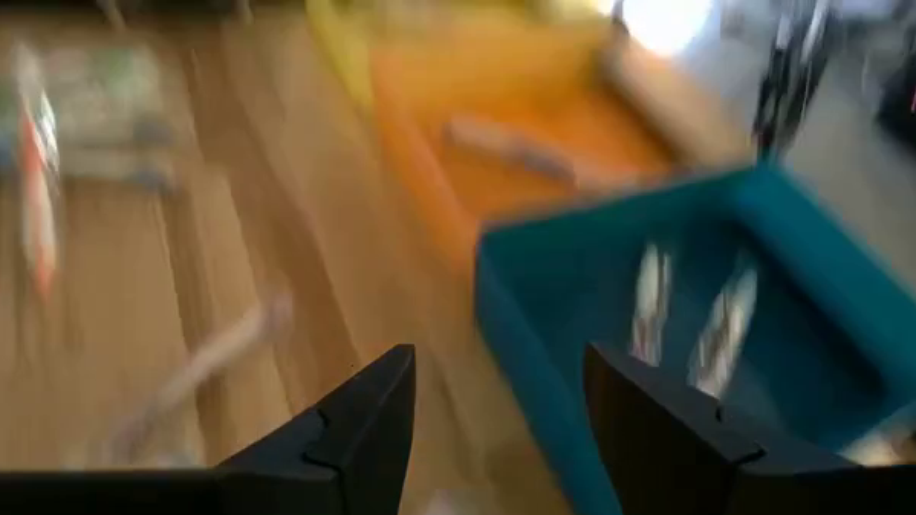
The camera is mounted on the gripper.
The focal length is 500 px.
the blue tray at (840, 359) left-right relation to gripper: Right
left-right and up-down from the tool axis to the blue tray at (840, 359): Right 24.8 cm and down 11.6 cm
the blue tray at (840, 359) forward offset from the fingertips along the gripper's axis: 19.8 cm
